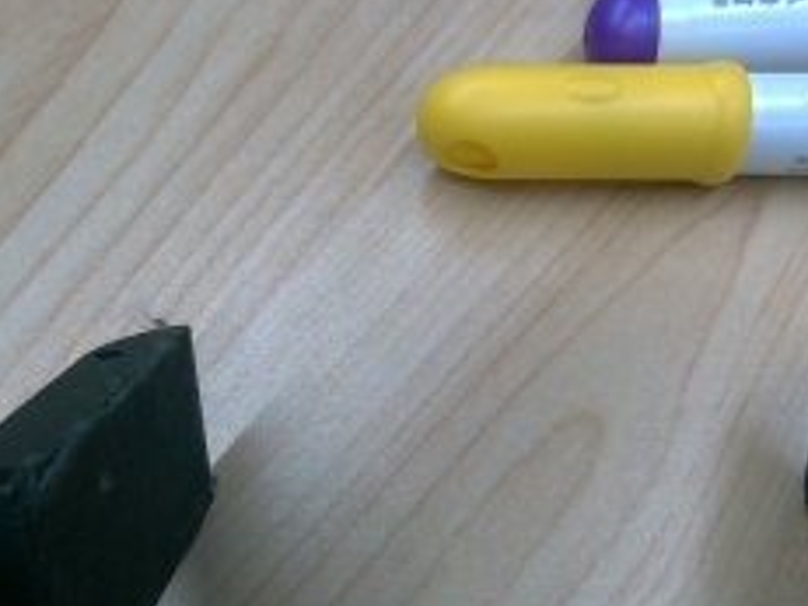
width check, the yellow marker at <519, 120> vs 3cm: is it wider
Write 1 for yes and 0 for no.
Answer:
0
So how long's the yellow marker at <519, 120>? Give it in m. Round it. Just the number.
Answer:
0.05
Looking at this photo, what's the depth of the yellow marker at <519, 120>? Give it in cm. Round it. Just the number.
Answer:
11
